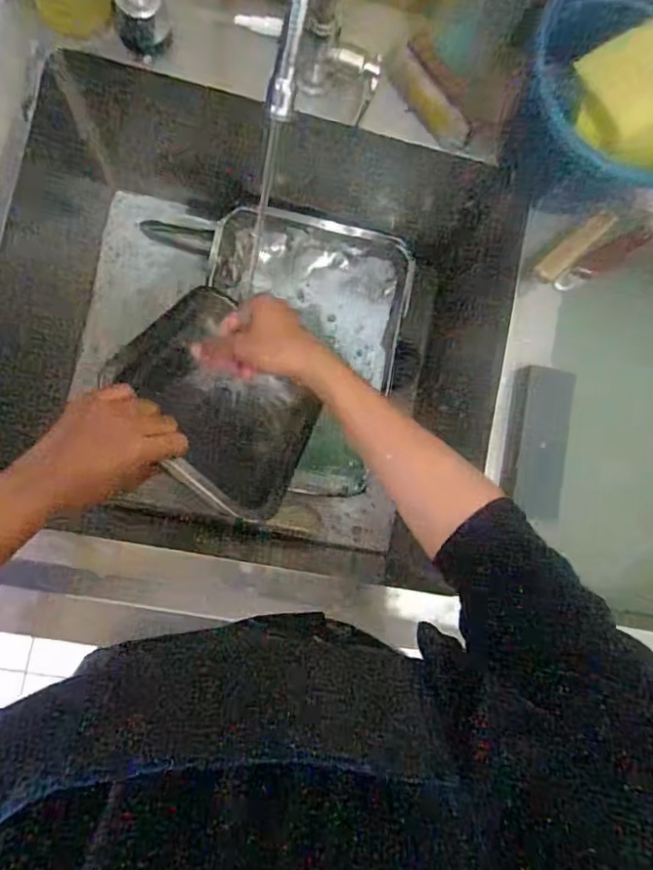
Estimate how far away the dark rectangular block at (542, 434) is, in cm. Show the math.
Endpoints: (550, 367), (530, 518)
Actual size ≈ 15.3 cm
Size in pixels = sqrt((550 - 530)^2 + (518 - 367)^2) = 152 px
Focal length ≈ 580 px
Distance from the camera = focal length * actual size / size in pixels = 580 * 15.3 / 152 = 58.4 cm
